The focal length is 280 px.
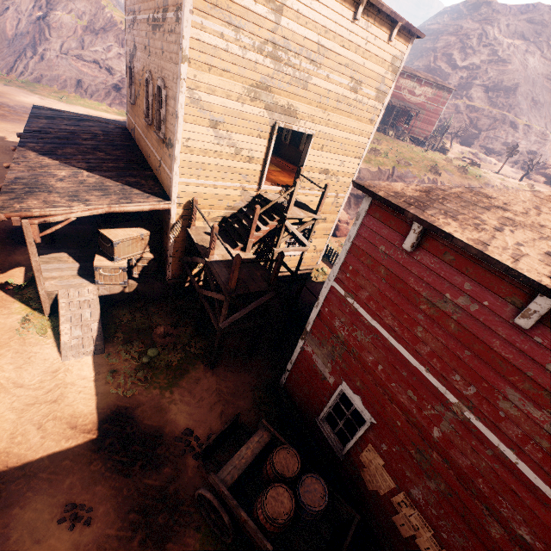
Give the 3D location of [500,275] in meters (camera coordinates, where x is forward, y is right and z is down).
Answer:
(3.59, 2.93, -0.01)

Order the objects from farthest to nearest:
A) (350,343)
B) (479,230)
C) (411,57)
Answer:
(411,57) → (350,343) → (479,230)

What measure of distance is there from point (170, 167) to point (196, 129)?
1489 mm

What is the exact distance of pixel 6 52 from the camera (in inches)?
1612

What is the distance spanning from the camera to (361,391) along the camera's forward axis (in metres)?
5.75

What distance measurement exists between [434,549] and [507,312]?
4.34 meters

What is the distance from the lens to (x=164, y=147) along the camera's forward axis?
370 inches

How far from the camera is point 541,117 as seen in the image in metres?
53.2

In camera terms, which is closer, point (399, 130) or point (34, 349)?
point (34, 349)

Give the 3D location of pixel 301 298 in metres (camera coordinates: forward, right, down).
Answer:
(14.02, 1.34, 1.16)

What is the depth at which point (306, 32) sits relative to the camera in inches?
321

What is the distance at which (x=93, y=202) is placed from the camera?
8281 millimetres

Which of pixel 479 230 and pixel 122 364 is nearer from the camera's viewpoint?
pixel 479 230

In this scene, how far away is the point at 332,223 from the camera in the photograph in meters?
13.9

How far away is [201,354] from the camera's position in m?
9.66

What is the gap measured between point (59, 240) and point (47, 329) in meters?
4.07

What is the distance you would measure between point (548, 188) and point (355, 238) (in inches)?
1807

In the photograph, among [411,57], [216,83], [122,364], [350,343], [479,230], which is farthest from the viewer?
[411,57]

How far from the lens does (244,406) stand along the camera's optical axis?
8.54 m

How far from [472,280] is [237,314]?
5.90 m

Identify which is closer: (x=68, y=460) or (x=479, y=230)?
(x=479, y=230)

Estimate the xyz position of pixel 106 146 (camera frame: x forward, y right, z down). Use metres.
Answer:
(12.43, -7.63, -5.81)

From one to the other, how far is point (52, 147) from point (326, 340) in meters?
13.2
